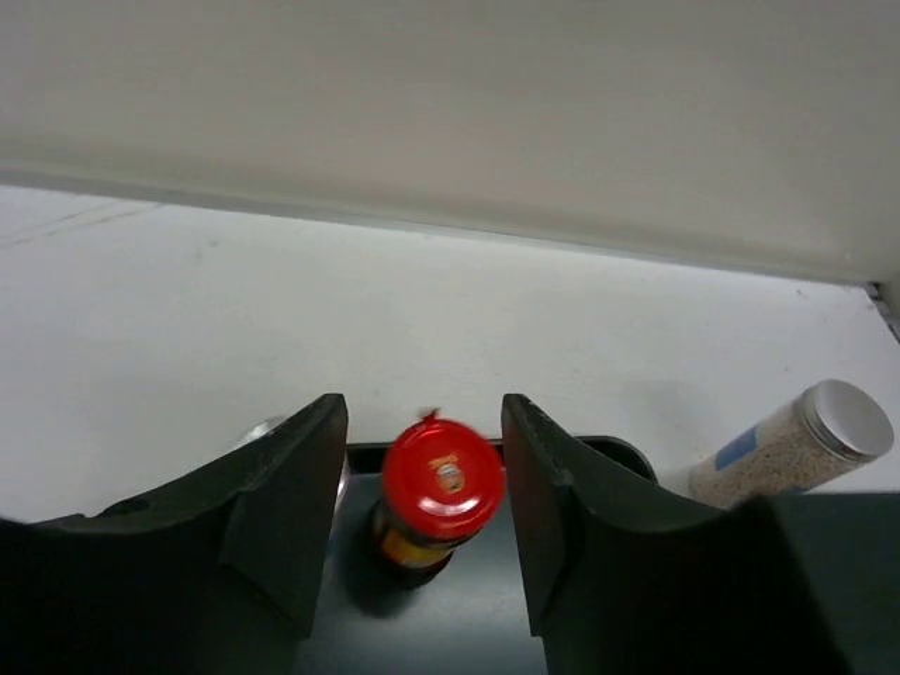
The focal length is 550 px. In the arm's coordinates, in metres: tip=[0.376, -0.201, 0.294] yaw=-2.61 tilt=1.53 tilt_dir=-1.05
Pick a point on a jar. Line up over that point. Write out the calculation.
Jar: pixel (440, 478)
Where the gripper would land: (333, 615)
Offset right in the image ≈ 0.041 m
Offset up in the image ≈ 0.043 m
Image right, in the arm's axes = (cos(yaw), sin(yaw)) = (cos(-2.61), sin(-2.61)) = (-0.862, -0.507)
Image up, in the arm's axes = (-sin(yaw), cos(yaw)) = (0.507, -0.862)
Move = offset right · image right + offset up · image up = 0.041 · (-0.862, -0.507) + 0.043 · (0.507, -0.862) = (-0.014, -0.058) m
Goal = tip + move = (0.376, -0.201) + (-0.014, -0.058) = (0.362, -0.259) m
Distance to move = √((-0.014)² + (-0.058)²) = 0.060 m
Lined up to begin with (within 0.02 m)? 0.060 ≥ 0.02, so no
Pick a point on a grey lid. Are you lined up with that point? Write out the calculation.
Grey lid: pixel (855, 418)
Where the gripper would land: (333, 615)
Offset right in the image ≈ 0.323 m
Offset up in the image ≈ 0.105 m
Image right, in the arm's axes = (cos(yaw), sin(yaw)) = (cos(-2.61), sin(-2.61)) = (-0.862, -0.507)
Image up, in the arm's axes = (-sin(yaw), cos(yaw)) = (0.507, -0.862)
Move = offset right · image right + offset up · image up = 0.323 · (-0.862, -0.507) + 0.105 · (0.507, -0.862) = (-0.225, -0.254) m
Goal = tip + move = (0.376, -0.201) + (-0.225, -0.254) = (0.151, -0.455) m
Distance to move = √((-0.225)² + (-0.254)²) = 0.339 m
Lined up (within 0.02 m)? 0.339 ≥ 0.02, so no
